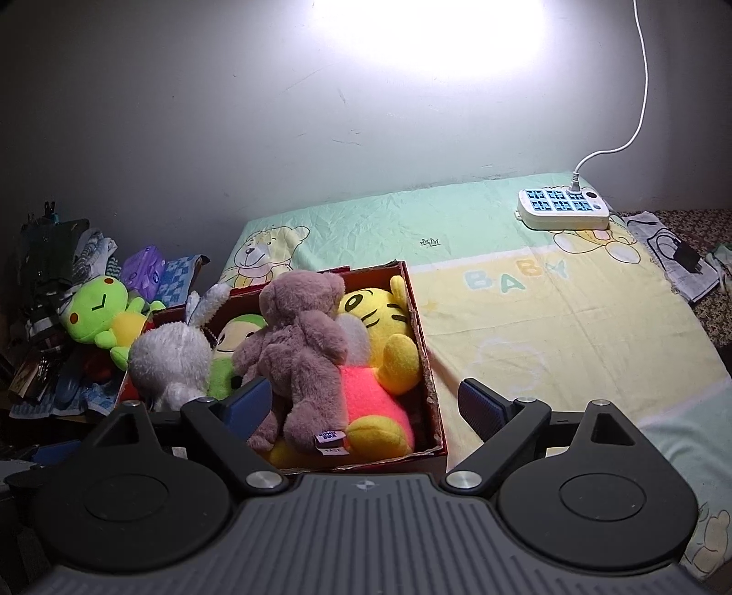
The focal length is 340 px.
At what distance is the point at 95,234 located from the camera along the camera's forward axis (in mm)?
613

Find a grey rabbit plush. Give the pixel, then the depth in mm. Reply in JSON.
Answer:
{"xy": [169, 353], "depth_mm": 221}

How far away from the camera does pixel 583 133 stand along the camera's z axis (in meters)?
0.591

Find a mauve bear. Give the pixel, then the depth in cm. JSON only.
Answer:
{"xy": [302, 348], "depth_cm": 24.1}

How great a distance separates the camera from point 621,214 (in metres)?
0.713

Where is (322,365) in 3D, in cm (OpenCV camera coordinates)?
(-3.0, 4.5, 22.7)

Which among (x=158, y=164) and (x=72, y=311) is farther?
(x=158, y=164)

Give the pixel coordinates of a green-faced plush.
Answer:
[234,339]

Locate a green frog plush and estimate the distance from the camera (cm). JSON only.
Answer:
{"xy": [101, 311], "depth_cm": 43.6}

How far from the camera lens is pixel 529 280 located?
0.451m

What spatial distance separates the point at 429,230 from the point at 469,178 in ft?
0.693

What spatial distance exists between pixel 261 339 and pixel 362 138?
50.5cm

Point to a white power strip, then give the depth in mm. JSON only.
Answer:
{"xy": [563, 213], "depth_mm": 499}

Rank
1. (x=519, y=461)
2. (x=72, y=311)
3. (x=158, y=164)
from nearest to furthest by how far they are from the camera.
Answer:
1. (x=519, y=461)
2. (x=72, y=311)
3. (x=158, y=164)

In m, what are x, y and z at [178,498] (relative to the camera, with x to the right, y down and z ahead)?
(-0.033, 0.035, 0.046)

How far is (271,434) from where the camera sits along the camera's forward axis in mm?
225

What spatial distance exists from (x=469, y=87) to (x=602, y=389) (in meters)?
0.565

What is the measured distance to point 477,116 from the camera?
1.933ft

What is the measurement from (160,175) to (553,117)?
34.35 inches

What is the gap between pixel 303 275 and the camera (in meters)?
0.272

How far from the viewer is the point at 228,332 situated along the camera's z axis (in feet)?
1.023

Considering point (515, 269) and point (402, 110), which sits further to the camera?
point (402, 110)

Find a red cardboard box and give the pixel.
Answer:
(423, 339)
